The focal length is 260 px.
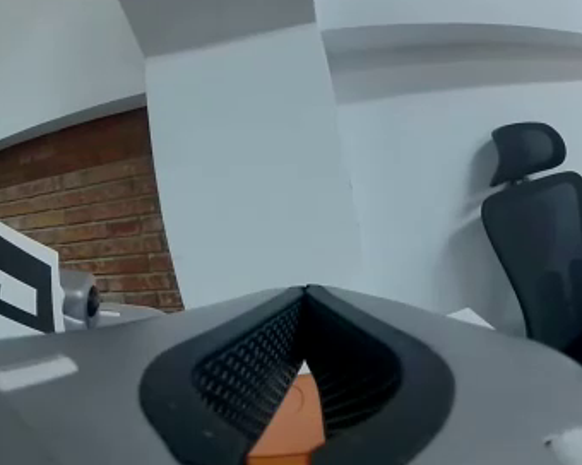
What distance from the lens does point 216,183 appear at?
0.529m

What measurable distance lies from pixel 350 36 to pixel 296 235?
50.2 centimetres

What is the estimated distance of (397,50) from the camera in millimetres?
598

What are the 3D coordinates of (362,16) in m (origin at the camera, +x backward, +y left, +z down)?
(-0.447, -0.163, -0.493)

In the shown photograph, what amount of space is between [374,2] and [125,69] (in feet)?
2.147

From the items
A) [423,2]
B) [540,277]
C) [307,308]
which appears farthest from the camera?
[540,277]

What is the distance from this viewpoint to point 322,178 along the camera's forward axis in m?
0.523

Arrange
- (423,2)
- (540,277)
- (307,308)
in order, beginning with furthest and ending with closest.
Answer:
1. (540,277)
2. (423,2)
3. (307,308)

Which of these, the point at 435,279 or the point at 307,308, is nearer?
the point at 307,308

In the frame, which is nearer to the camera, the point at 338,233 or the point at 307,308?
the point at 307,308

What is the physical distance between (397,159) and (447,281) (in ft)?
1.425

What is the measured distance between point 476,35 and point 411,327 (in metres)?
0.898

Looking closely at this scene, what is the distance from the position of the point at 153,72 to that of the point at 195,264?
0.440 meters

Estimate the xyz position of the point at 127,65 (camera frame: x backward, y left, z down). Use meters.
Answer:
(-0.511, 0.432, -0.395)

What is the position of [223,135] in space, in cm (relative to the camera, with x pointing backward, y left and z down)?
(-50.3, 14.4, -19.5)

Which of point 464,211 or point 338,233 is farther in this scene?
point 464,211

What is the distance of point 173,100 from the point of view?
0.485 m

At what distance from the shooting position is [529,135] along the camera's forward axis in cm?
59.1

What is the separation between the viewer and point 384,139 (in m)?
0.669

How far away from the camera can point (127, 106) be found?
0.599 m

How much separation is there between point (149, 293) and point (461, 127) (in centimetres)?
111.5

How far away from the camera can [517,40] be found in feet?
1.747

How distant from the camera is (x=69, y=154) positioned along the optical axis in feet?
2.294
